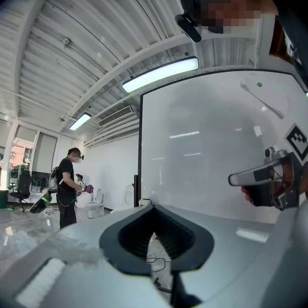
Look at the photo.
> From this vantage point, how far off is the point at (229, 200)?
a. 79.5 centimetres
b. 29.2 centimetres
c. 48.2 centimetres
b.
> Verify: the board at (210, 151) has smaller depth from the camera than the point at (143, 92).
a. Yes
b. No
a.
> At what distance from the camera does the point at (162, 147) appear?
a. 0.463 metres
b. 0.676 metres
a.
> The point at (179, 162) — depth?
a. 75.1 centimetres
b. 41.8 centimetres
b.
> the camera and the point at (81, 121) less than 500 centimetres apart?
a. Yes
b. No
a.
